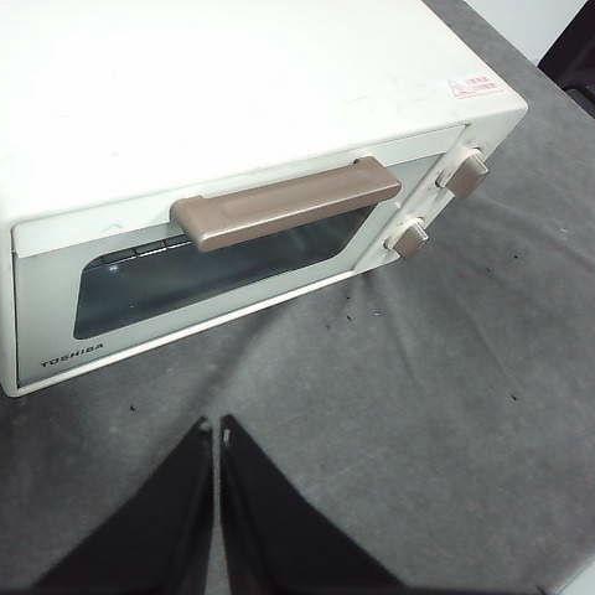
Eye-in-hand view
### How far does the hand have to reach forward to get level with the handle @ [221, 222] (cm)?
14.8 centimetres

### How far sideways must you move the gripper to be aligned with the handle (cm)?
Right: 0.2 centimetres

